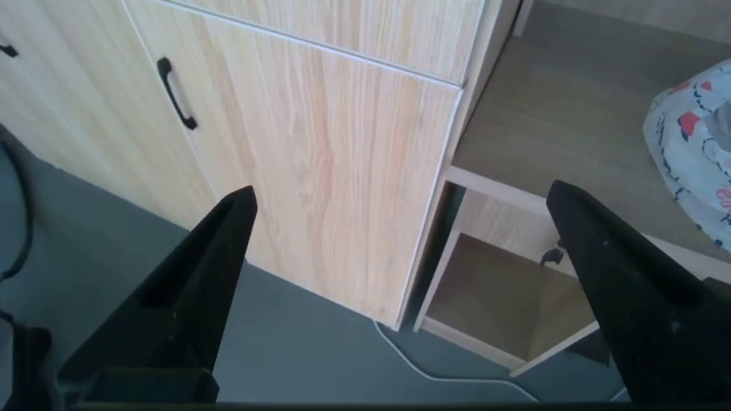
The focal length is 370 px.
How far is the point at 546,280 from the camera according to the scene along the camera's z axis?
3.332 ft

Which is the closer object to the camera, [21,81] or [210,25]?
[210,25]

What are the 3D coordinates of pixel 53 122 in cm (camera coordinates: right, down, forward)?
(-81.5, -23.9, 98.2)

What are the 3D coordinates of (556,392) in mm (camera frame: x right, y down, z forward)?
(533, 489, 1011)

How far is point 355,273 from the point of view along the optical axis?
82.1 cm

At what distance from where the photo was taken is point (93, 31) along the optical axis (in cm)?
57.7

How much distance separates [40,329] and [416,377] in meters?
1.130

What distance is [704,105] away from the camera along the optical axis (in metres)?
0.380

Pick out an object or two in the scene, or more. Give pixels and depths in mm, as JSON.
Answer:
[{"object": "cabinet", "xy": [331, 148], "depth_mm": 523}]

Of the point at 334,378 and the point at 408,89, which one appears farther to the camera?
the point at 334,378

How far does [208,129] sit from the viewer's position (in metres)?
0.634

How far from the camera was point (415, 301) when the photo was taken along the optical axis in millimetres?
1054

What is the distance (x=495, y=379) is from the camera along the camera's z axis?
1.029 m

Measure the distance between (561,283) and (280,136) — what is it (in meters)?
0.766

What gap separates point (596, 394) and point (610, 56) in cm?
88.2

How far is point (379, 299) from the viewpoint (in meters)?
0.876

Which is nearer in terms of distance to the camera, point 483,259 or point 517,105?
point 517,105

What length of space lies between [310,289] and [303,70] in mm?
725
